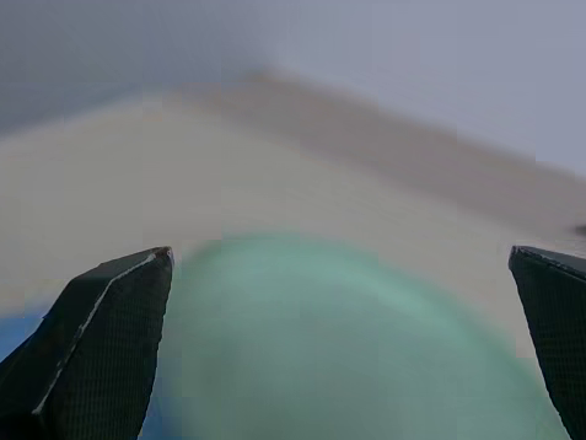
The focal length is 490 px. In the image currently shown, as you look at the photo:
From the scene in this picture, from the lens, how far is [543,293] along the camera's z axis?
3.48 inches

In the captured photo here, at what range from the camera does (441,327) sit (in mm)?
271

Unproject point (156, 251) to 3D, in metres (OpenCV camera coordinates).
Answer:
(-0.027, 0.006, 0.097)

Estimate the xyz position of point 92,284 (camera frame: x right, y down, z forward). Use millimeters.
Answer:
(-30, 10, 74)

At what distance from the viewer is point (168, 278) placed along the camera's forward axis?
3.98 inches

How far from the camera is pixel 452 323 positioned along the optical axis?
0.274 metres

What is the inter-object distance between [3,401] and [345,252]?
265 millimetres

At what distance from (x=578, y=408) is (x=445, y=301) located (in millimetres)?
219

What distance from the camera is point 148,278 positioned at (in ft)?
0.293

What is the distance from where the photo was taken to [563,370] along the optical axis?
8.1cm

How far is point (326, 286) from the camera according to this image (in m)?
0.279

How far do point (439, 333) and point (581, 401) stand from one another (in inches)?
7.73

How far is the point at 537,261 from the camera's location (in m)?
0.091

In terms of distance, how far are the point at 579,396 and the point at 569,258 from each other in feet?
0.079

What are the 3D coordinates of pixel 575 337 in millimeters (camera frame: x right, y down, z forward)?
(46, 19, 78)

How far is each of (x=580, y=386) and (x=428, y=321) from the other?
0.201 metres

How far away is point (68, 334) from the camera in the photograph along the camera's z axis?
0.064 m
